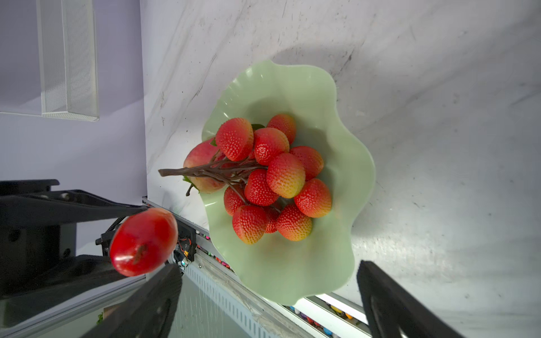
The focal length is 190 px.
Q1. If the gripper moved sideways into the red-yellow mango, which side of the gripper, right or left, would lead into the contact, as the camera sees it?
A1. left

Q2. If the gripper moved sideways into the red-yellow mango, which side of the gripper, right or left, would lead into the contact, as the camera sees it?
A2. left

